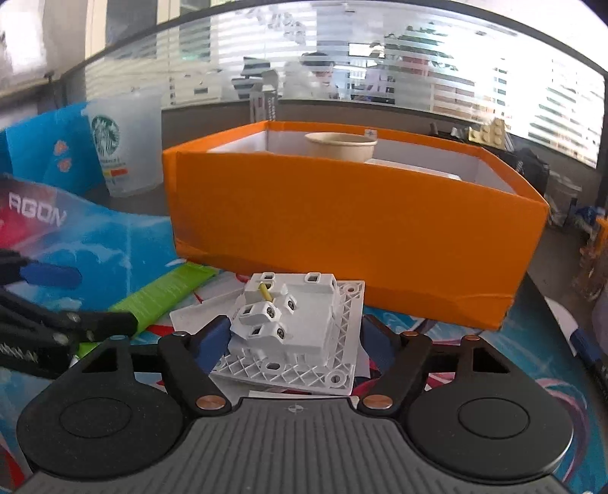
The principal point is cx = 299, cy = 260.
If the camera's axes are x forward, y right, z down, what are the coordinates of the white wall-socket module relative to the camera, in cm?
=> (11.9, 0.3, 3.4)
